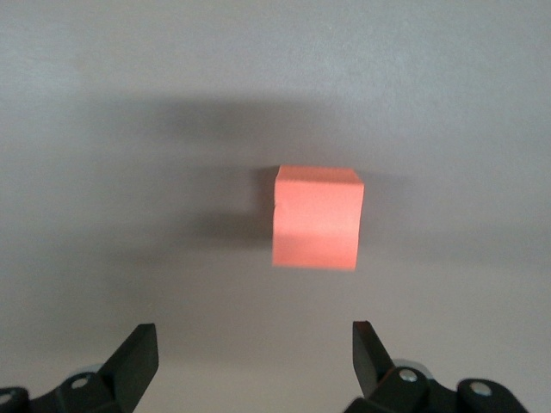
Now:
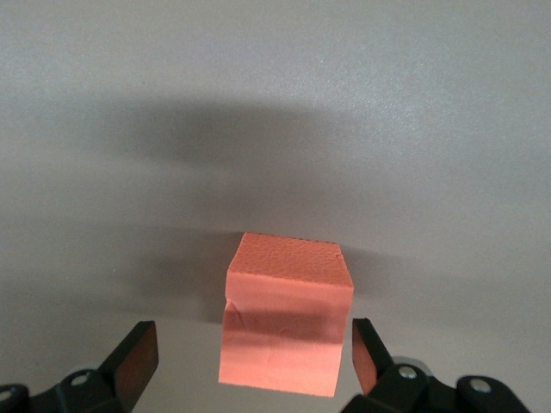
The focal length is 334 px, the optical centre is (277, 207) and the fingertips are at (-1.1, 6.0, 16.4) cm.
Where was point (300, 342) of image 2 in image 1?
[331, 226]
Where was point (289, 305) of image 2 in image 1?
[319, 200]
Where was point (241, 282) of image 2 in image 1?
[285, 187]
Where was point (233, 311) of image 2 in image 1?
[281, 208]
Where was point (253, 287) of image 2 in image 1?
[294, 190]
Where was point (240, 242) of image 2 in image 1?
[279, 168]
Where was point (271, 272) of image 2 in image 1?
[305, 180]
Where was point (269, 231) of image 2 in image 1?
[299, 163]
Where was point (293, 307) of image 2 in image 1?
[324, 201]
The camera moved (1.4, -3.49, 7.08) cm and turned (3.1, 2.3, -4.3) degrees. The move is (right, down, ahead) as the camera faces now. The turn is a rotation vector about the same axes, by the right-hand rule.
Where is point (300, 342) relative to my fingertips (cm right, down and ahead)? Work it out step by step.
In image 1: (331, 226)
Lens distortion: small
Without the rotation = (331, 226) rotated by (-3.1, -2.3, 4.3) degrees = (315, 248)
Shift in y = 248 - 342 = -94 px
Pixels from centre = 248 - 207 = 41 px
Depth = (focal length * move down - pixels from centre * move ahead) / shift = (334 * (-3.49) - 41 * 7.08) / (-94) = (-1165.66 - 290.28) / (-94) = -1455.94 / (-94) = 15.5 cm
Right of the camera = (x - centre x) * depth / focal length = (300 - 277) * 15.5 / 334 = 1.1 cm
Down from the camera = (y - centre y) * depth / focal length = (342 - 207) * 15.5 / 334 = 6.3 cm
Offset = (right, down, depth) - fingertips = (1.1, 6.3, 15.5) - (-1.1, 6.0, 16.4) = (2.2, 0.3, -0.9) cm
Between the fingers? maybe
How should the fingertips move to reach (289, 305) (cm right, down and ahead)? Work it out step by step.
In image 1: (319, 200)
Lens distortion: small
Without the rotation = (319, 200) rotated by (-3.1, -2.3, 4.3) degrees = (305, 221)
Shift in y = 221 - 305 = -84 px
Pixels from centre = 221 - 207 = 14 px
Depth = (focal length * move down - pixels from centre * move ahead) / shift = (334 * (-3.49) - 14 * 7.08) / (-84) = (-1165.66 - 99.12) / (-84) = -1264.78 / (-84) = 15.1 cm
Right of the camera = (x - centre x) * depth / focal length = (289 - 277) * 15.1 / 334 = 0.5 cm
Down from the camera = (y - centre y) * depth / focal length = (305 - 207) * 15.1 / 334 = 4.4 cm
Offset = (right, down, depth) - fingertips = (0.5, 4.4, 15.1) - (-1.1, 6.0, 16.4) = (1.6, -1.6, -1.3) cm
Between the fingers? maybe
